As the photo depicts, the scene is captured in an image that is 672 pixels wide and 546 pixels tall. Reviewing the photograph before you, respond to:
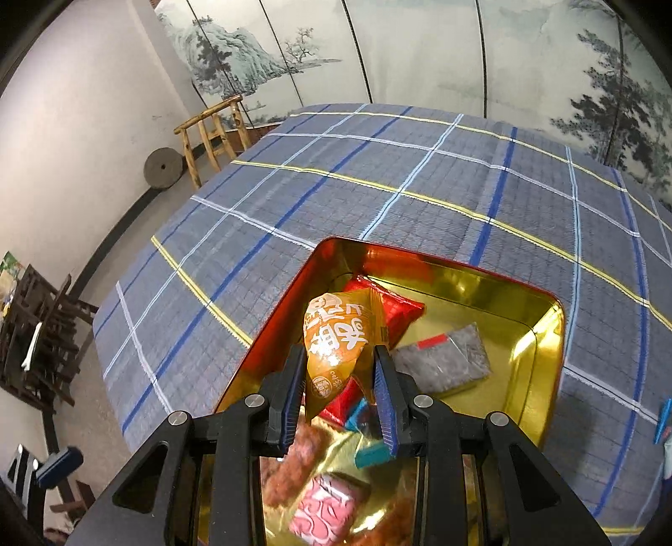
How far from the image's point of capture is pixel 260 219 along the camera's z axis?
304 millimetres

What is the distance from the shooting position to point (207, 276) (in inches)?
10.78

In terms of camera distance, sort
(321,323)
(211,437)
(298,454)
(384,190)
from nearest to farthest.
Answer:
(211,437) → (321,323) → (298,454) → (384,190)

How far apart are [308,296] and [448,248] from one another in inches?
5.09

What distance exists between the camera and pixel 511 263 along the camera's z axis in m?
0.189

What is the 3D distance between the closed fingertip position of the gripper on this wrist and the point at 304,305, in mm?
64

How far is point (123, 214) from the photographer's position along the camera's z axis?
203.0cm

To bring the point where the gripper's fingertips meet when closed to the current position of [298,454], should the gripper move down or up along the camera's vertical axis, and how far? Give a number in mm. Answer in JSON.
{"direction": "down", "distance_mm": 71}

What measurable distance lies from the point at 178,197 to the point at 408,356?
2612 millimetres

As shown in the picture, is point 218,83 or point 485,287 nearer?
point 485,287

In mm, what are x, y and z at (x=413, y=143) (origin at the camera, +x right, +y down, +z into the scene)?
(111, -206, 325)

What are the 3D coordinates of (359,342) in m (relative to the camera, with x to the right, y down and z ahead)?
(0.009, 0.024, 0.106)

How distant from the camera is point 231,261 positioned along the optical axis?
27.6 cm

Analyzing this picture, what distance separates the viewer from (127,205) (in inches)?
79.94

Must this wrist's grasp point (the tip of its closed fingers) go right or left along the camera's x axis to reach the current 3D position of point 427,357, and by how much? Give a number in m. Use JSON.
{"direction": "right", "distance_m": 0.052}

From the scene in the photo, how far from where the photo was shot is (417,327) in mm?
181

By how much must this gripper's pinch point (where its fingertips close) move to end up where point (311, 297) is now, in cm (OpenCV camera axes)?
(-2.0, -2.7, 5.9)

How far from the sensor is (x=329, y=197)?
0.293m

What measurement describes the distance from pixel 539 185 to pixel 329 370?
322mm

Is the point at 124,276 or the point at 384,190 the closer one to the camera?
the point at 384,190

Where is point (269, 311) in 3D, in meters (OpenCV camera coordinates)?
(-0.060, 0.023, 0.225)

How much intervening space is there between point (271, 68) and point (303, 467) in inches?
63.52

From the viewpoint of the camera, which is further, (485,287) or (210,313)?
(210,313)

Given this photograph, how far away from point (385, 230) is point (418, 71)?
0.900 metres

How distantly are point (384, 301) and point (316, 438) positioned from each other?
10.6cm

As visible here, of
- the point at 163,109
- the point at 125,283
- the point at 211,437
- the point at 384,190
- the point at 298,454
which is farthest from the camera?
the point at 163,109

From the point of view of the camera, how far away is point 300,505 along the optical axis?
11.3 centimetres
